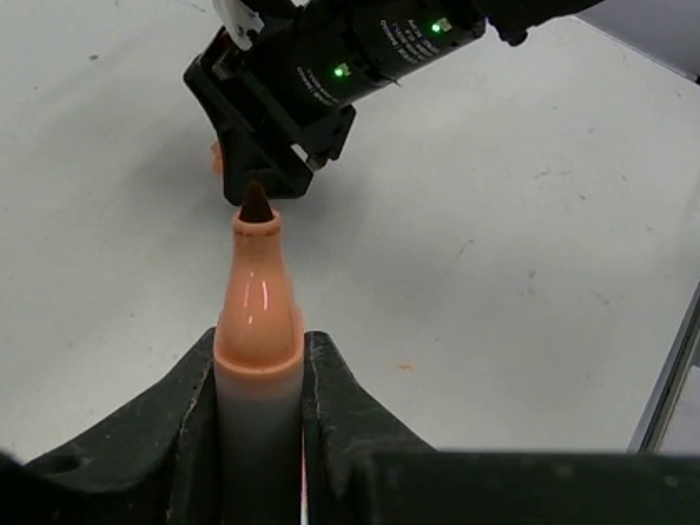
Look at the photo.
line length the point at (186, 142) to the point at (201, 19) (mm): 149
nearer of the point at (201, 19) and the point at (562, 37): point at (201, 19)
distance from camera to the point at (674, 450) (mm): 426
the point at (438, 340) depth from viewpoint (mm): 436
